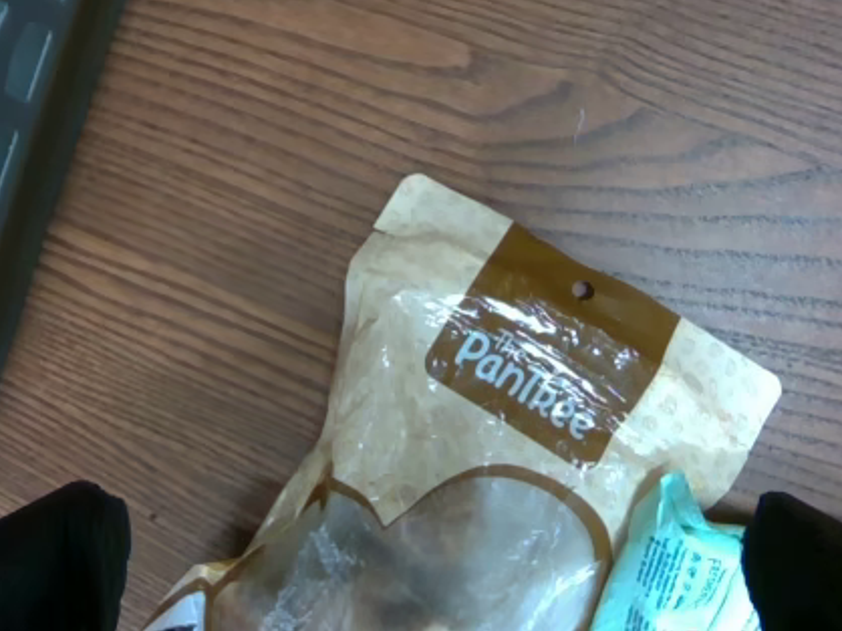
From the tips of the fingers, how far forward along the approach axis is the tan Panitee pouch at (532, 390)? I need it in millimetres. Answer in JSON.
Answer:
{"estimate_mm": 114}
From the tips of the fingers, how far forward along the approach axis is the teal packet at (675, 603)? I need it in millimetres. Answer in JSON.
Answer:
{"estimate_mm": 70}
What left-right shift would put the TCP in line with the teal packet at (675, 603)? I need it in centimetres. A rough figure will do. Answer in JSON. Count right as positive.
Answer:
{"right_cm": 8}
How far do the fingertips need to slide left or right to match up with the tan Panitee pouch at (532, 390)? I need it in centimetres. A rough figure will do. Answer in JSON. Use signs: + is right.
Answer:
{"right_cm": 4}
